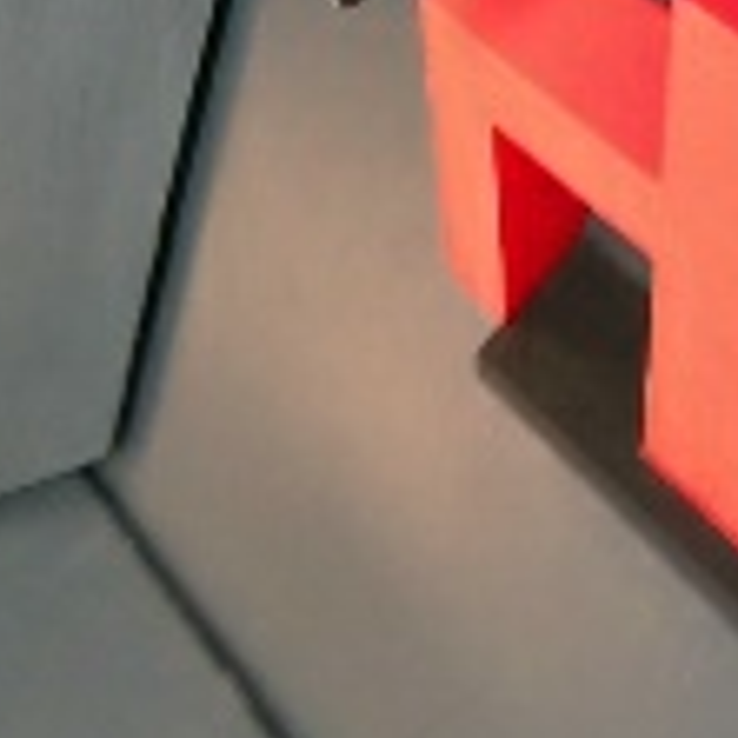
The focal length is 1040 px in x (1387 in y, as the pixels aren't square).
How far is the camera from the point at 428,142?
30.5 centimetres

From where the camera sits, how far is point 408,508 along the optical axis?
12.72 inches

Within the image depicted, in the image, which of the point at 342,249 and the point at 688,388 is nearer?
the point at 688,388

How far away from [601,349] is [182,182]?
0.185m

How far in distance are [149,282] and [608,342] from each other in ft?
0.667

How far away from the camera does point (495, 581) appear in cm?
30.3

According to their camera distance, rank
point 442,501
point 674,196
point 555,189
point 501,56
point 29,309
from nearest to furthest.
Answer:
point 674,196
point 501,56
point 555,189
point 442,501
point 29,309

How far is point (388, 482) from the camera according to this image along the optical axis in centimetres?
32.7

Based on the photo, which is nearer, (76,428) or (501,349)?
(501,349)

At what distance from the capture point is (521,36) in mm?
204

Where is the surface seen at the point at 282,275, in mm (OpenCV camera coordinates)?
(-27, -23, 350)

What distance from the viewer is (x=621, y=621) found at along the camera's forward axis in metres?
0.276

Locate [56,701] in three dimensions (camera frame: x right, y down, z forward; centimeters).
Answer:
(-11.0, 8.9, 38.8)

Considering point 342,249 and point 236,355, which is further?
point 236,355

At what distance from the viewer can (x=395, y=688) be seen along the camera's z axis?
0.333 m

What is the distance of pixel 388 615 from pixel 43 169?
163 millimetres

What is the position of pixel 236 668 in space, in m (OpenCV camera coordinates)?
(-0.046, 0.080, 0.383)

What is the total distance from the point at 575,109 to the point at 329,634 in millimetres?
196

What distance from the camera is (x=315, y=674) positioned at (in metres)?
0.357

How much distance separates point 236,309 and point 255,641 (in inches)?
3.47

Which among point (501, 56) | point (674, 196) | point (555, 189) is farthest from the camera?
point (555, 189)

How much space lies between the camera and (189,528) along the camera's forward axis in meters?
0.393

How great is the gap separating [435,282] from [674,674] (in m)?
0.109
